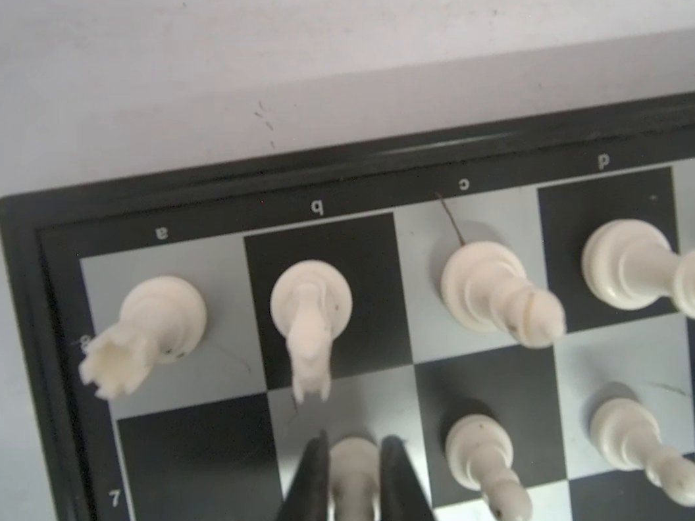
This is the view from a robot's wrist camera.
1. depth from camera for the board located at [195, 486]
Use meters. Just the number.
0.112
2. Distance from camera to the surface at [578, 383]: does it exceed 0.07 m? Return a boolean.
True
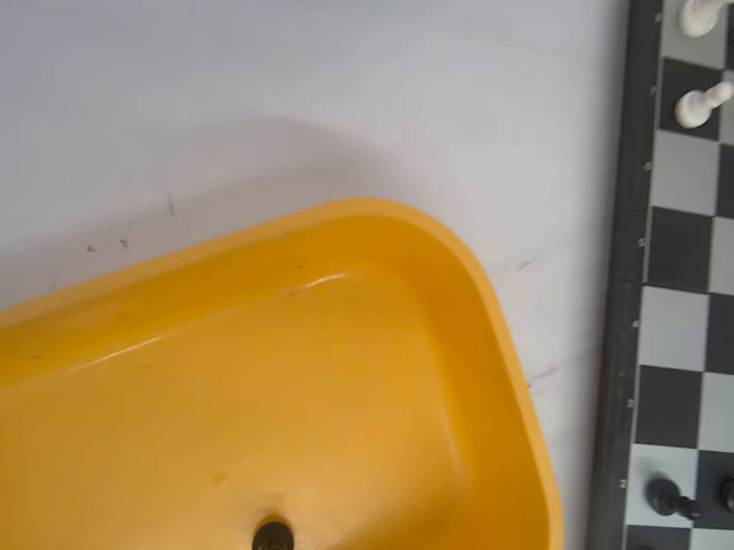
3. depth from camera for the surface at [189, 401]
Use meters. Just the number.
0.221
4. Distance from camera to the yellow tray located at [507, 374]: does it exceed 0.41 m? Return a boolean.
False
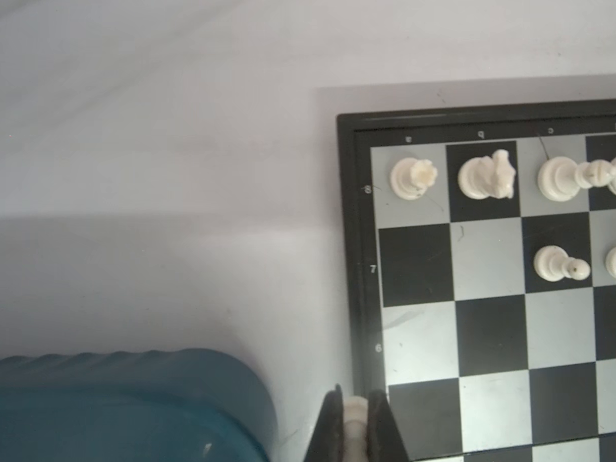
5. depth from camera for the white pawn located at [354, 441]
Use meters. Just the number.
0.082
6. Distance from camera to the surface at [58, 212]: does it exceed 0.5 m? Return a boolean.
False
